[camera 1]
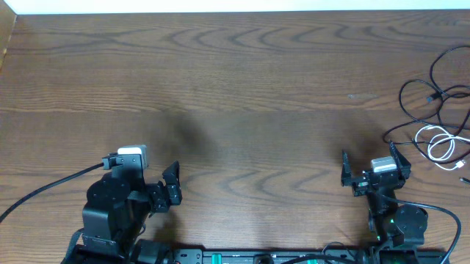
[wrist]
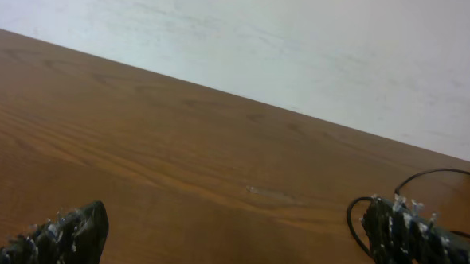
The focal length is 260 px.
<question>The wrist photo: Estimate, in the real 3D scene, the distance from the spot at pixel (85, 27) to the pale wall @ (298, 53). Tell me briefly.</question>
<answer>19 inches</answer>
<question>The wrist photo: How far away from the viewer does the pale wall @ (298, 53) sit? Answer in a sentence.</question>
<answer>The camera is 22 inches from the pale wall @ (298, 53).</answer>
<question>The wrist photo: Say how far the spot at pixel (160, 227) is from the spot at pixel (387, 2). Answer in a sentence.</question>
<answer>That's roughly 22 inches.</answer>
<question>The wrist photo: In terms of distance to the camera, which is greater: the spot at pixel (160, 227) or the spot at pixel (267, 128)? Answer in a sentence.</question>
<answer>The spot at pixel (267, 128) is deeper.</answer>
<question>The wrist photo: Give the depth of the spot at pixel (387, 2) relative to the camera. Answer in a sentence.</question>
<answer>I'd say 19 inches.</answer>
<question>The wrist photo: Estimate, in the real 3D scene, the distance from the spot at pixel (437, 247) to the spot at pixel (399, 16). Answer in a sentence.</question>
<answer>It comes to 22 inches.</answer>
